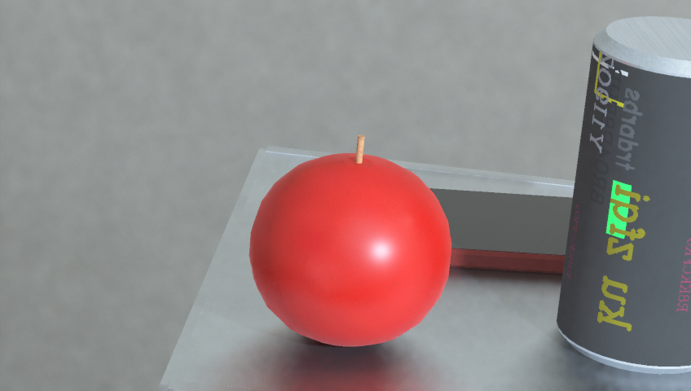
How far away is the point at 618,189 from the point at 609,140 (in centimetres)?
1.8

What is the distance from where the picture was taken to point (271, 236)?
2.561 ft

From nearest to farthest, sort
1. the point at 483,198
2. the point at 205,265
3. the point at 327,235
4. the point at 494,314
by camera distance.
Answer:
the point at 327,235, the point at 494,314, the point at 483,198, the point at 205,265

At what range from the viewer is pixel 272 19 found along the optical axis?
3.296 m

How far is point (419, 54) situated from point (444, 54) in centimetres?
3.9

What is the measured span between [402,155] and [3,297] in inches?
29.92

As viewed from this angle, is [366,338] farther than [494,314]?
No

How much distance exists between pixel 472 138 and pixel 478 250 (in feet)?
7.792

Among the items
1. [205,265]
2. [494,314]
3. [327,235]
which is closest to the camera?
[327,235]

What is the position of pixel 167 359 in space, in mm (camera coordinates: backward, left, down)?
(-3541, 292, 269)

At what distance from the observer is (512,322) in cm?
84.1

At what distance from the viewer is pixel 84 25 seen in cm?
339.8

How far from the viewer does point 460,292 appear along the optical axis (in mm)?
864

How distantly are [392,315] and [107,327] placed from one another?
2813mm

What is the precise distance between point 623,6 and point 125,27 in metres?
0.788

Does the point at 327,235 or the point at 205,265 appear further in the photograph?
the point at 205,265

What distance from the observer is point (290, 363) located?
78.8cm

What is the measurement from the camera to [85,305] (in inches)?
140.07

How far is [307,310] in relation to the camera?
0.778 meters

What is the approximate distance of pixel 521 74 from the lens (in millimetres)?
3201

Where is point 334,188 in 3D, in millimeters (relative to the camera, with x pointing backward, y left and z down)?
(-777, 4, -2)

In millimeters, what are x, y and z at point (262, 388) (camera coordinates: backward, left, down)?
(-767, 29, 68)
